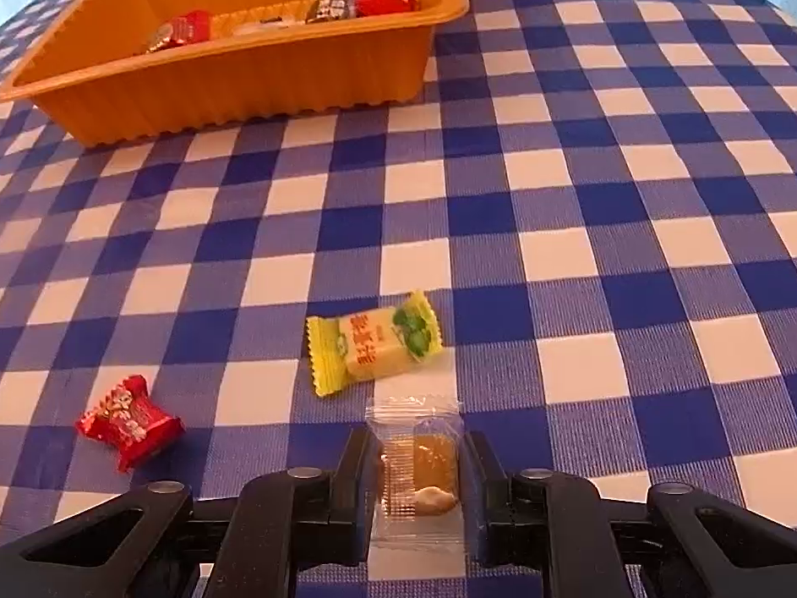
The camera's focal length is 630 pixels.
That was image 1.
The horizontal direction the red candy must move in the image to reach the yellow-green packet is right.
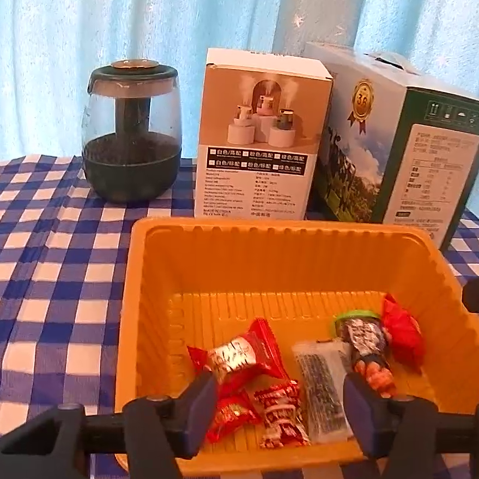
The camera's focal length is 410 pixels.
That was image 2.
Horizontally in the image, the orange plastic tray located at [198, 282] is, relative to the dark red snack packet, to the left.
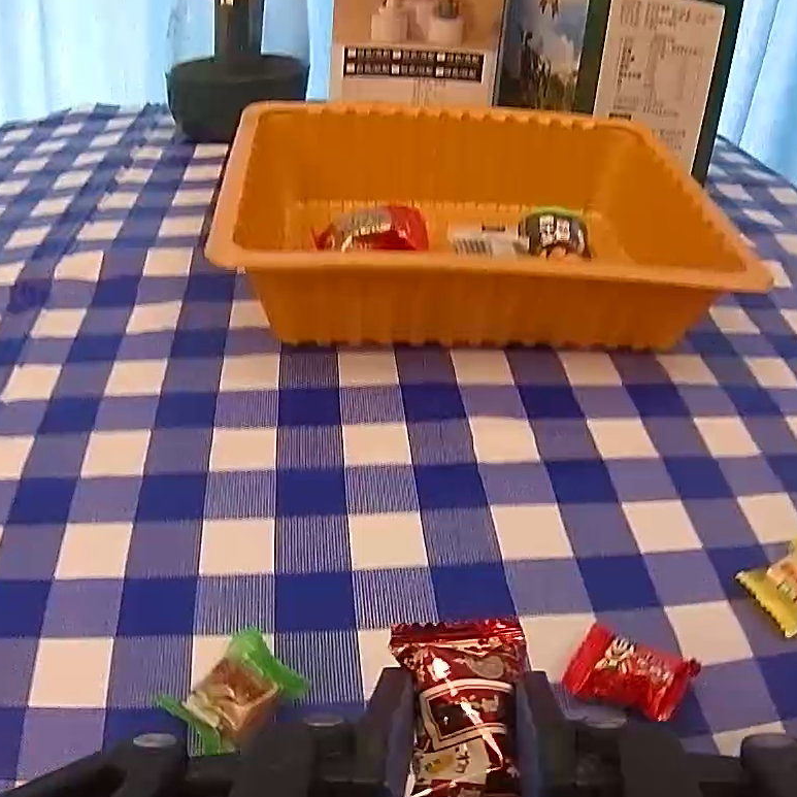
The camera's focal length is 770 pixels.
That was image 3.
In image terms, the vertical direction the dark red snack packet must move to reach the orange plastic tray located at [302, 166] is up.
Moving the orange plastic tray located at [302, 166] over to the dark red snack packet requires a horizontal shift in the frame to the right.
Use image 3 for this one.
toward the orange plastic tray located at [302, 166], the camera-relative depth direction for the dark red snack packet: farther
